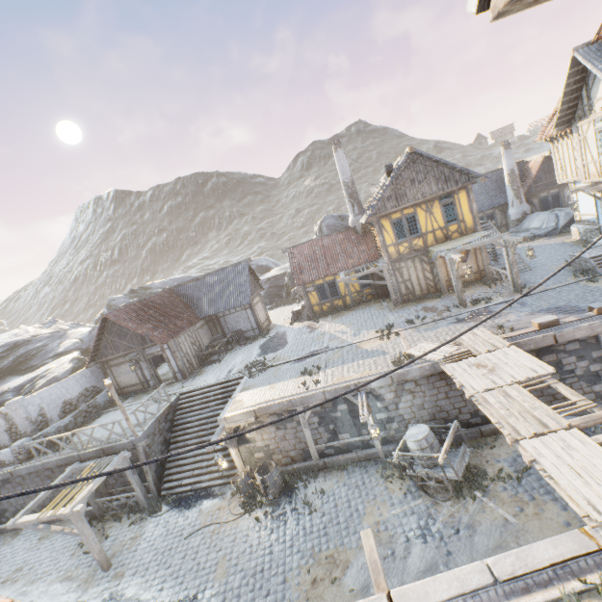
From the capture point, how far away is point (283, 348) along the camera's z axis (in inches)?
791

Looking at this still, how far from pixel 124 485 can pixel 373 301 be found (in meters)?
18.6

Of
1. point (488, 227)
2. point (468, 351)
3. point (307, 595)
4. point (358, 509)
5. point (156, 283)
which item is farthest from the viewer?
point (156, 283)

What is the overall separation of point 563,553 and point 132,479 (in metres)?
16.0

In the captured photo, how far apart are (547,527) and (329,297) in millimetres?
17359

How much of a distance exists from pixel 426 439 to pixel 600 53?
17.6m

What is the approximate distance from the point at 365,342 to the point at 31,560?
61.3 feet

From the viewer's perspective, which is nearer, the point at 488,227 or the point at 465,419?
the point at 465,419

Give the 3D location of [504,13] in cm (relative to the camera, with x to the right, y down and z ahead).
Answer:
(85, -121, 128)

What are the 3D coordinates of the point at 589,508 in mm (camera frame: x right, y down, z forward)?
(5061, 3626, 5393)

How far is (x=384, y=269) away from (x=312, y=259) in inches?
252

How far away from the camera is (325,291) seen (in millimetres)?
23895

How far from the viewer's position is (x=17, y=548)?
15.4m

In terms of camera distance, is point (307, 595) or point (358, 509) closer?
point (307, 595)

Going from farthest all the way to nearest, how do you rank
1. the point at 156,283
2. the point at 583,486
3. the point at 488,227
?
the point at 156,283 → the point at 488,227 → the point at 583,486

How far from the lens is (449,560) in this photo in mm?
8556

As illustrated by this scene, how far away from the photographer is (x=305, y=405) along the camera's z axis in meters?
13.3

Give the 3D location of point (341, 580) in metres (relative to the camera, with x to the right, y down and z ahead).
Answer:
(1.18, 8.13, 9.00)

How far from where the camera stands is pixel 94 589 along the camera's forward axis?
38.0ft

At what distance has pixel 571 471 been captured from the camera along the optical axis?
612cm

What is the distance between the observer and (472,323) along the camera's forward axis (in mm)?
14281

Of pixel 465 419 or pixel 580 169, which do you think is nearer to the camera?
pixel 465 419

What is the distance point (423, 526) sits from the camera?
9.65 meters
